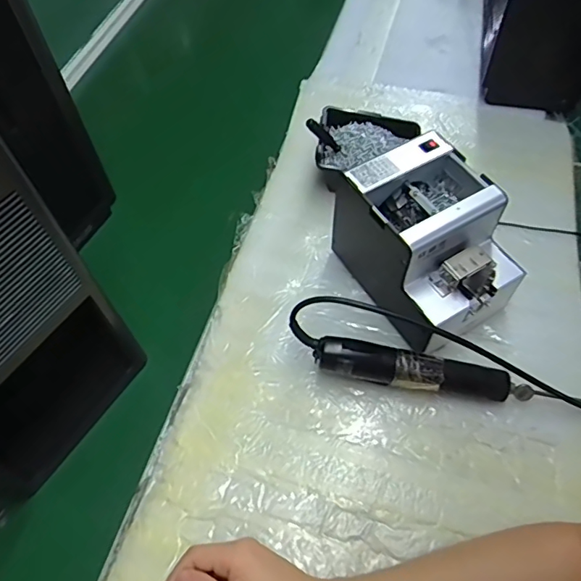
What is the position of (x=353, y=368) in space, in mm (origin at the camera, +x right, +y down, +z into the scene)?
(65, 81, 533)

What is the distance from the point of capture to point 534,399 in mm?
533

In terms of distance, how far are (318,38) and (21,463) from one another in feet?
2.739

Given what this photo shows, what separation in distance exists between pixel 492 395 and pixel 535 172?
14.44 inches

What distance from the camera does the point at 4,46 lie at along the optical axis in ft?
1.644

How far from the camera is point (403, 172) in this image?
0.538 m

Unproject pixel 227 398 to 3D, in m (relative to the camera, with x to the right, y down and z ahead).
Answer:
(-0.069, 0.118, 0.558)

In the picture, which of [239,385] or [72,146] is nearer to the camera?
[239,385]

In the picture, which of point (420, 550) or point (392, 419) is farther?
point (392, 419)

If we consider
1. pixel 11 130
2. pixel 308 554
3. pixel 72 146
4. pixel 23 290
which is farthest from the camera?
pixel 72 146

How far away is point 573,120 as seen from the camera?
2.560 feet

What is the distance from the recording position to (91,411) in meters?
0.549

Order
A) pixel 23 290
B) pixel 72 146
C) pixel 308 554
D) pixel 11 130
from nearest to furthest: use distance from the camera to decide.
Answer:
pixel 23 290
pixel 308 554
pixel 11 130
pixel 72 146

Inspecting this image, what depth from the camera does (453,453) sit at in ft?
1.699

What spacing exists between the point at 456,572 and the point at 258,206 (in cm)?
48.6

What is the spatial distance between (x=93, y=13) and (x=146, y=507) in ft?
6.034

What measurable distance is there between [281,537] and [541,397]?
30.0 cm

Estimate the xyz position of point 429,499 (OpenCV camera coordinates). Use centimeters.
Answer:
(13.5, 20.3, 49.5)

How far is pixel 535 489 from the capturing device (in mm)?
499

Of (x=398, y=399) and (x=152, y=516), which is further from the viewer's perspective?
(x=398, y=399)

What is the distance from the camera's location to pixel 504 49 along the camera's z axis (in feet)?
2.418

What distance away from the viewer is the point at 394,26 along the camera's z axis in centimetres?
96.0

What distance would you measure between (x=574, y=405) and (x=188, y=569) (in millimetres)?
405
